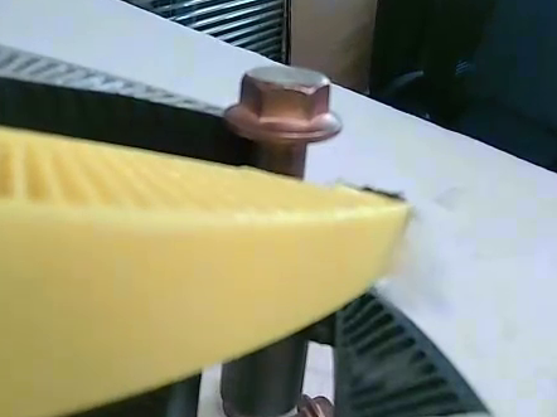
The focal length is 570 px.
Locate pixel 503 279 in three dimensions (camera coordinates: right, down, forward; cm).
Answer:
(12.3, 3.8, 31.1)

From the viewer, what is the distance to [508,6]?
565mm

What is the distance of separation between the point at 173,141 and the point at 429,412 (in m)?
0.06

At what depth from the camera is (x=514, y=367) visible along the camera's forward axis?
10.40 inches

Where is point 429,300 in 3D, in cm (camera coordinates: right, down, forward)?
(7.6, 4.7, 29.1)

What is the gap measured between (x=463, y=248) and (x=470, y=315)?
5.3 centimetres

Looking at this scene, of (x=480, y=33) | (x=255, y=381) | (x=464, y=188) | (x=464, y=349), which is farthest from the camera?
(x=480, y=33)

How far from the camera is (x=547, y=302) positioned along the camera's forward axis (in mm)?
301

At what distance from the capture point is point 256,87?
0.09 metres

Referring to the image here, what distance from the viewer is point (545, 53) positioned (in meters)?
0.56

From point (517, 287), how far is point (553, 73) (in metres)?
0.35

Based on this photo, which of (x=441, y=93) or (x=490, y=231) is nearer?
(x=490, y=231)

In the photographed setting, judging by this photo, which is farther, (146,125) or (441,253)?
(441,253)

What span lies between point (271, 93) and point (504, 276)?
0.26 metres

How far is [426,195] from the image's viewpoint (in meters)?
0.37

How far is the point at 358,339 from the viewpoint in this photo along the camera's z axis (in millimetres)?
103

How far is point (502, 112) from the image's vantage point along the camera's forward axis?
62.2 cm
